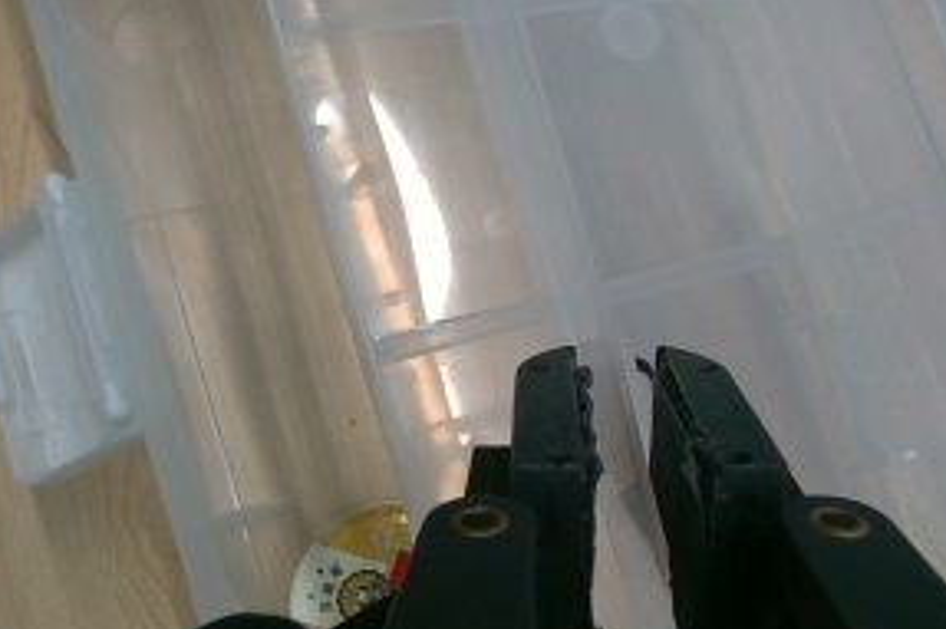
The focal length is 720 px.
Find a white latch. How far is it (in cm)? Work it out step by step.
Location: (51, 354)
Edge pixels: (24, 213), (71, 469)
Apparent size = √((71 − 24)² + (469 − 213)²) = 260 px
True size ≈ 6.8 cm
Depth = focal length × true size ÷ apparent size = 720 × 6.8 ÷ 260 = 18.8 cm
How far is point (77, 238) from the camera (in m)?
0.171
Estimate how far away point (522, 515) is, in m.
0.073
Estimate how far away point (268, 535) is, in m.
0.257
